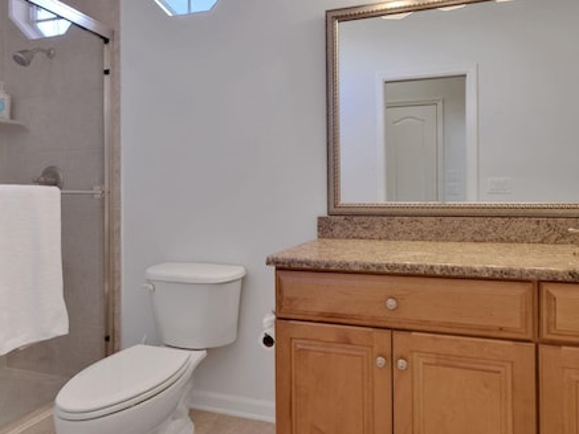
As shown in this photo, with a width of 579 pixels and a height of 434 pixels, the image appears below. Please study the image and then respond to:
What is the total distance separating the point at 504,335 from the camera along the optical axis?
3.17ft

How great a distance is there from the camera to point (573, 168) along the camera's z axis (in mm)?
1317

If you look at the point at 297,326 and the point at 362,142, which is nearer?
the point at 297,326

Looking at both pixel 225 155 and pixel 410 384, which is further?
pixel 225 155

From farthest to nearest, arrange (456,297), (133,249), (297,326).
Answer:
(133,249) → (297,326) → (456,297)

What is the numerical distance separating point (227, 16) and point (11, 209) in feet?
4.03

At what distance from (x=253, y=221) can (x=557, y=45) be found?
1.44 meters

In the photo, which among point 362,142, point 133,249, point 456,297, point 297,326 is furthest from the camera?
point 133,249

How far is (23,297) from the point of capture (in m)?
1.61

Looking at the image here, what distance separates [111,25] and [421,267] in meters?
2.01

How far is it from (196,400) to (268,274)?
0.76 metres

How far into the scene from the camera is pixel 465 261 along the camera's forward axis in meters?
1.04

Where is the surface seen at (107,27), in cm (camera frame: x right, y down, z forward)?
(-94, -99, 204)

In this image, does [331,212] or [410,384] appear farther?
[331,212]

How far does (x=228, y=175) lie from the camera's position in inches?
73.4

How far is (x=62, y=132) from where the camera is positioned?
6.62 feet

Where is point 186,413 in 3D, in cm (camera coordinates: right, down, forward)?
(-44, 86, 178)

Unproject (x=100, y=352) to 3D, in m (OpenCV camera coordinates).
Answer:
(-0.98, 0.71, 2.16)

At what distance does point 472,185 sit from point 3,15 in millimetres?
2133

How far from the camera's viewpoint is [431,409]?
1.04 m

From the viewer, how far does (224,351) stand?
6.38ft

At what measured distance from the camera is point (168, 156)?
1977 mm

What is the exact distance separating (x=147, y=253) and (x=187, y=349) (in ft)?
1.86
